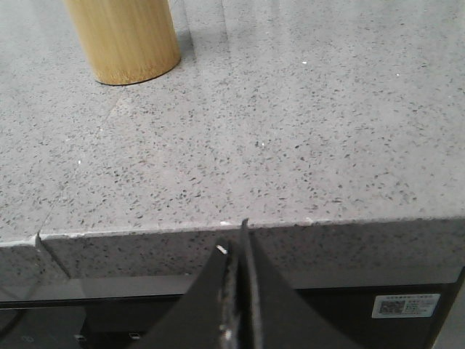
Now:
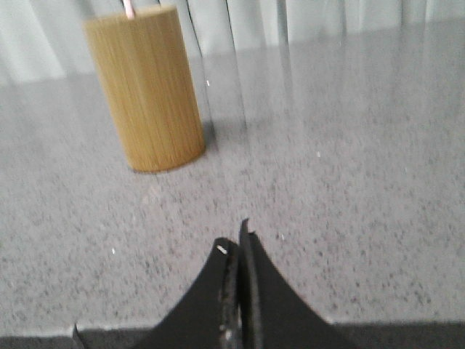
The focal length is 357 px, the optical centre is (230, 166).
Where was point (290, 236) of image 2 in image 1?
[270, 143]
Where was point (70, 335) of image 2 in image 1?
[32, 244]
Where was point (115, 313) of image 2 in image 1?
[81, 221]
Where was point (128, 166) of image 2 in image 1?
[95, 78]
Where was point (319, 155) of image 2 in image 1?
[305, 63]
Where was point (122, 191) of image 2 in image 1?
[88, 104]
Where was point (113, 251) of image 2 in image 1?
[79, 162]
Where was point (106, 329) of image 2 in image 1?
[71, 236]
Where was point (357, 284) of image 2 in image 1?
[340, 186]
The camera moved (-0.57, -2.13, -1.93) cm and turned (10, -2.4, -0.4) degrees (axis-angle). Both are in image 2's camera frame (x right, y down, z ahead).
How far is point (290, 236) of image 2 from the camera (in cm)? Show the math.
Match in image 1: (270, 143)
Lens distortion: small
Corrected for the turn = (270, 143) rotated by (-10, 2.4, 0.4) degrees = (285, 206)
Parallax in y = 206 − 236 = -30 px
Pixels from centre = 206 − 166 = 40 px
Depth = (focal length × move down − pixels from centre × move ahead) ÷ parallax = (357 × (-2.13) − 40 × (-1.93)) ÷ (-30) = (-760.41 − (-77.2)) ÷ (-30) = -683.21 ÷ (-30) = 22.8 cm
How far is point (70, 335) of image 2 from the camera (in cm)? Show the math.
Match in image 1: (32, 244)
Lens distortion: small
Corrected for the turn = (32, 244) rotated by (-10, 2.4, 0.4) degrees = (40, 309)
Parallax in x = 40 − 70 = -30 px
Pixels from centre = 40 − 230 = -190 px
Depth = (focal length × move right − pixels from centre × move ahead) ÷ parallax = (357 × (-0.57) − (-190) × (-1.93)) ÷ (-30) = (-203.49 − 366.7) ÷ (-30) = -570.19 ÷ (-30) = 19.0 cm
